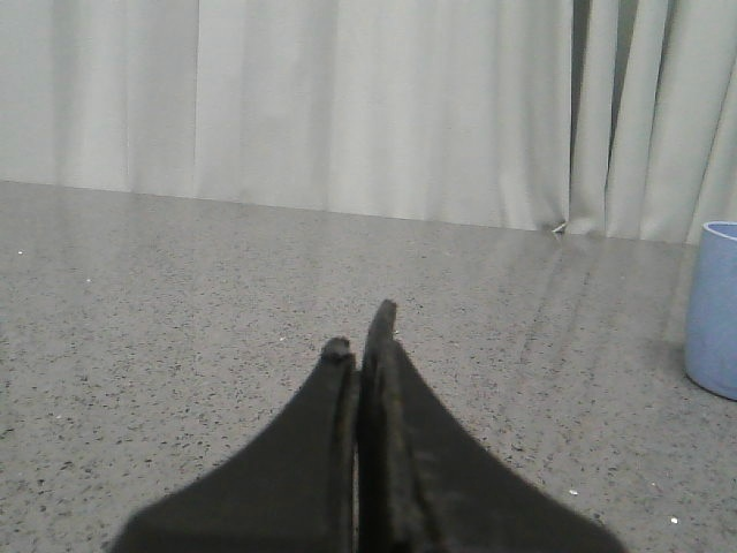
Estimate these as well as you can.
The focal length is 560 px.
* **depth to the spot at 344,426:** 8.7 centimetres.
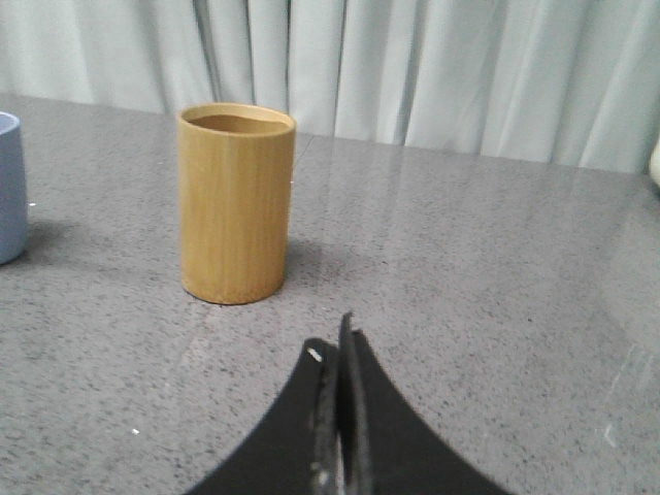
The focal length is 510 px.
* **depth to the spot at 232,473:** 6.6 centimetres.
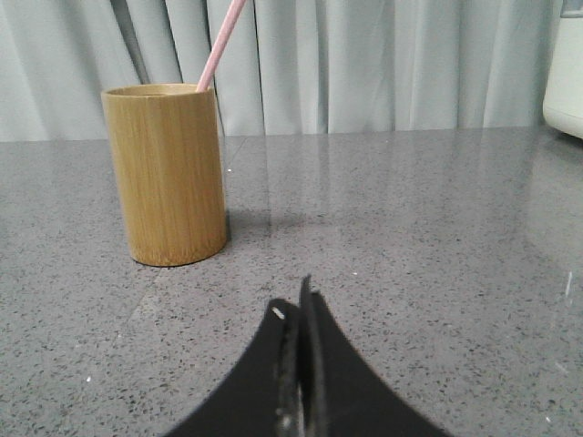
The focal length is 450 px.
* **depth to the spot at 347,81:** 72.5 centimetres.
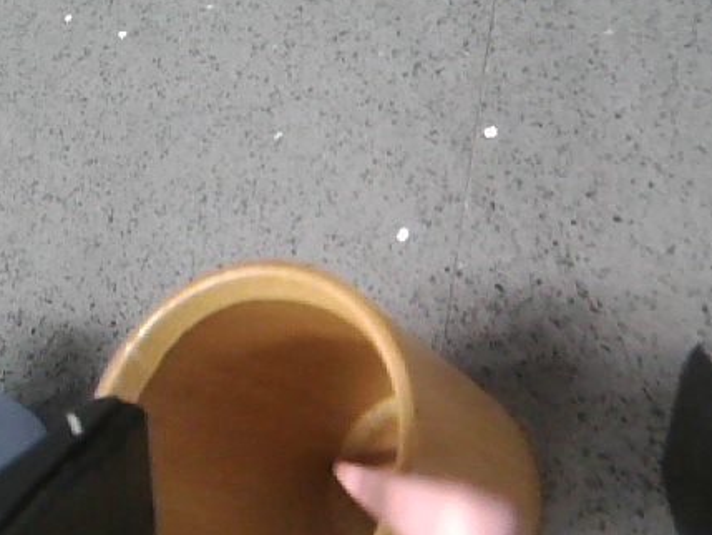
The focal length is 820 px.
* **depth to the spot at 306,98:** 37.5 centimetres.
